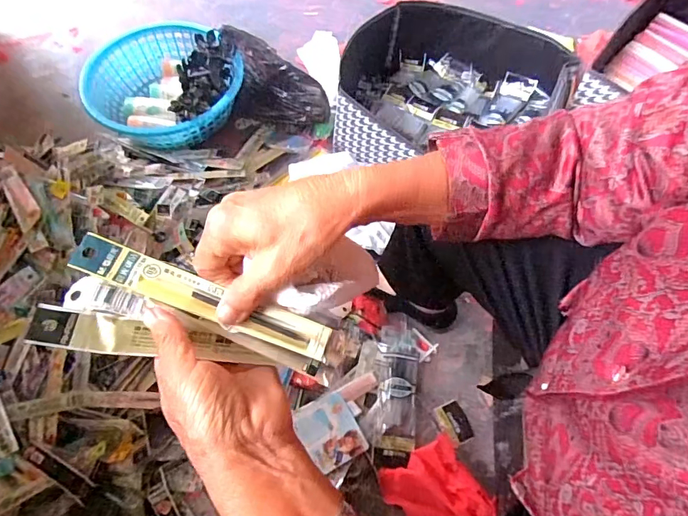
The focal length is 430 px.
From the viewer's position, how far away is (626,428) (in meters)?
0.19

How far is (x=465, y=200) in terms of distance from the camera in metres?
0.28

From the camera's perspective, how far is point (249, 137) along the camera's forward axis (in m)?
0.97

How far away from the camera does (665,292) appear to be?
0.21 m

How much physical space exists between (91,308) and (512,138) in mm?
296

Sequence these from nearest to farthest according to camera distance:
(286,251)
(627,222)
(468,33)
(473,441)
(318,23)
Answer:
(286,251) < (627,222) < (473,441) < (468,33) < (318,23)

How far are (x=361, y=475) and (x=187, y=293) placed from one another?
1.625 feet

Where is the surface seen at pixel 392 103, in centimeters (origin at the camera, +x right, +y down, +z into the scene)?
(10.2, -32.4, 90.3)

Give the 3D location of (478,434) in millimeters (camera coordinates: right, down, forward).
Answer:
(214, 281, 686)

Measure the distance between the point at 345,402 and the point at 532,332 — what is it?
14.66 inches

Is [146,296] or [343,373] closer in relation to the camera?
[146,296]

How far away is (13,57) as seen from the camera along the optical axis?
3.716 ft

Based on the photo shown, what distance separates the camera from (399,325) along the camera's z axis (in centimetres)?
75.0

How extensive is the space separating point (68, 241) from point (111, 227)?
7.2 centimetres

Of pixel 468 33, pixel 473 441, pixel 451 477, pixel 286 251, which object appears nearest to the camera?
pixel 286 251

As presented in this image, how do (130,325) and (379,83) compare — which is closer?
(130,325)

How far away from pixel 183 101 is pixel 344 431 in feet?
2.22

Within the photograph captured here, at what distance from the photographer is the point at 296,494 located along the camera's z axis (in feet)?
0.76

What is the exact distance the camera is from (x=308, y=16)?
1.13 m

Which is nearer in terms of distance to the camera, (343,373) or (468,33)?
(343,373)

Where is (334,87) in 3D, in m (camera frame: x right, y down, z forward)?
(-0.022, -0.398, 1.003)

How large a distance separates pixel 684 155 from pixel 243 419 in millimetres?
276

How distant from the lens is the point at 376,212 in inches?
10.46
